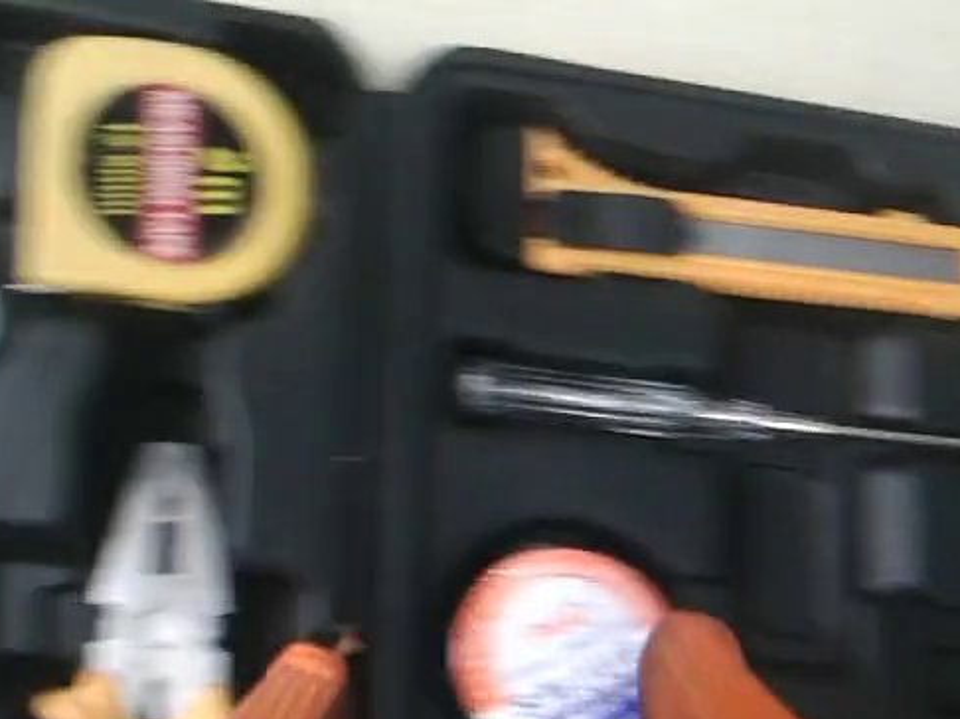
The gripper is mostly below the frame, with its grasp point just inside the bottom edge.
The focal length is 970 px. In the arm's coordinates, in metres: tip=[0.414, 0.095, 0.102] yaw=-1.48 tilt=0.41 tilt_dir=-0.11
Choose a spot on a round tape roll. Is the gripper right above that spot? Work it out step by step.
Round tape roll: at (552, 627)
Where the gripper would land: (469, 600)
Gap right in the picture ≈ 0.017 m
Gap up in the picture ≈ -0.005 m
Picture right, in the arm's axes = (cos(yaw), sin(yaw)) = (cos(-1.48), sin(-1.48)) = (0.091, -0.996)
Picture up, in the arm's axes = (-sin(yaw), cos(yaw)) = (0.996, 0.091)
Move = gap right · picture right + gap up · picture up = 0.017 · (0.091, -0.996) + (-0.005) · (0.996, 0.091) = (-0.003, -0.017) m
Target = tip + move = (0.414, 0.095) + (-0.003, -0.017) = (0.411, 0.078) m
Length of the move = √((-0.003)² + (-0.017)²) = 0.017 m
Lined up (within 0.02 m)? 0.017 < 0.02, so yes
